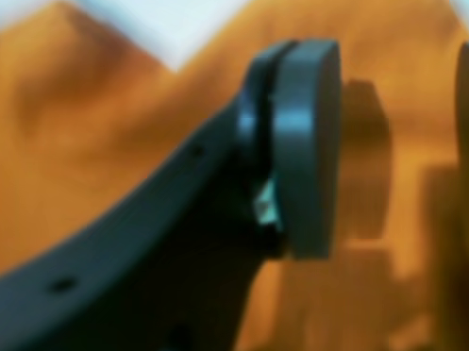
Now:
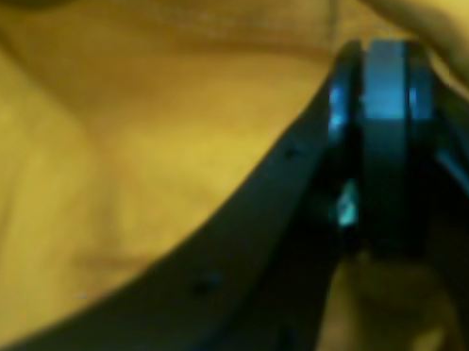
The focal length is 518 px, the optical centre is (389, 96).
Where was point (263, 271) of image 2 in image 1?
on the gripper
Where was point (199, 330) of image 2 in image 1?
on the gripper
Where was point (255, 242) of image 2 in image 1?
on the gripper
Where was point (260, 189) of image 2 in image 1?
on the gripper
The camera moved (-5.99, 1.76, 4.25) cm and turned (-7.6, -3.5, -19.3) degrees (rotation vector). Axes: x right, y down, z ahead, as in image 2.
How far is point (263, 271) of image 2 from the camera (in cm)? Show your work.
Match in image 1: it moves with the camera, so can't triangulate
Estimated depth: about 6.1 cm
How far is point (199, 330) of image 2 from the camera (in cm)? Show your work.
Match in image 1: it moves with the camera, so can't triangulate
Estimated depth: about 5.1 cm
